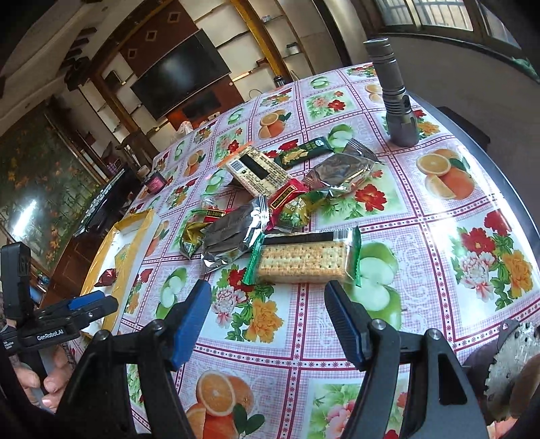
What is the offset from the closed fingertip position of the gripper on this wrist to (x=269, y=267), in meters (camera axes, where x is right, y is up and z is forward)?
(0.000, -0.001, 0.064)

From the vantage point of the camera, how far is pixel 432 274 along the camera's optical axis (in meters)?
0.13

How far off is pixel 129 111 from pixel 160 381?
3.42 metres

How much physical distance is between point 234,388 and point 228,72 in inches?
101.59

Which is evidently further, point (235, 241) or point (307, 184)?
point (307, 184)

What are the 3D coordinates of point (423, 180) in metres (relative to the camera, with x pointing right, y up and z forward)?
(0.181, 0.056, 0.187)

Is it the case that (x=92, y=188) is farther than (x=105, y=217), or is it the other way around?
(x=92, y=188)

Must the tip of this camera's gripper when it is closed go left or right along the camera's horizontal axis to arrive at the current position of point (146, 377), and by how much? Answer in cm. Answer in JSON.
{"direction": "left", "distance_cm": 4.0}

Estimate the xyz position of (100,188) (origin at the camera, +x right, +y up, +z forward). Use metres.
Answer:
(-2.802, 0.666, 2.607)

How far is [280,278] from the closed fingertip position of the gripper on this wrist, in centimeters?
6.2

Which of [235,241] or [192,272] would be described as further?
[192,272]

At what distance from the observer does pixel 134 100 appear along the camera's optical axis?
6.785ft

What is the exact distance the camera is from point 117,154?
9.068ft

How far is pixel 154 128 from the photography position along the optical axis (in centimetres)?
248.3

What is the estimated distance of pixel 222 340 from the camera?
0.18 meters

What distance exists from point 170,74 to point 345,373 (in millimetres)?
2864

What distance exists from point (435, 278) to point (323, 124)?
0.32m

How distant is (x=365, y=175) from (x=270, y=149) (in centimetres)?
22.4

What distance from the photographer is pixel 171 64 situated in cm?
169.1

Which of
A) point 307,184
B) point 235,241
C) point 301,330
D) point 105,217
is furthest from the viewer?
point 105,217

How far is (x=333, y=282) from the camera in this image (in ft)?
0.36

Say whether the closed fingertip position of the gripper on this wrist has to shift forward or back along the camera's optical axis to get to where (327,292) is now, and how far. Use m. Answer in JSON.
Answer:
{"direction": "back", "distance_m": 0.020}

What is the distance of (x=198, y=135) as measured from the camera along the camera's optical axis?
0.60 metres

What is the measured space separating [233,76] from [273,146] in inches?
90.10

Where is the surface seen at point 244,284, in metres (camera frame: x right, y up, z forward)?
(-0.025, -0.060, 0.216)

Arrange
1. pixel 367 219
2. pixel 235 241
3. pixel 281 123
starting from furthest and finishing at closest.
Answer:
pixel 281 123 → pixel 235 241 → pixel 367 219

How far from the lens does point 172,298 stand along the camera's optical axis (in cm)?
24.9
